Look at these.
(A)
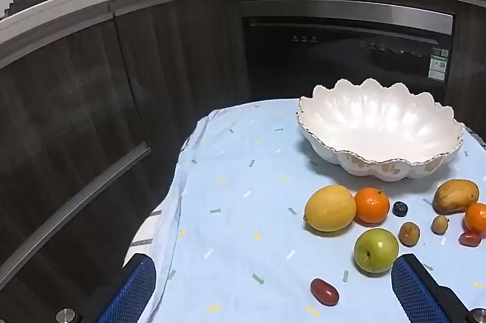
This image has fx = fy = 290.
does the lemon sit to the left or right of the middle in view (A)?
Right.

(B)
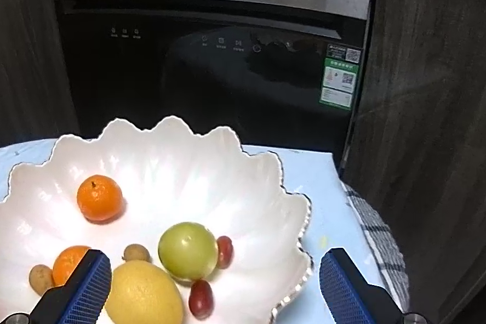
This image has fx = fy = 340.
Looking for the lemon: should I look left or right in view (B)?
Left.

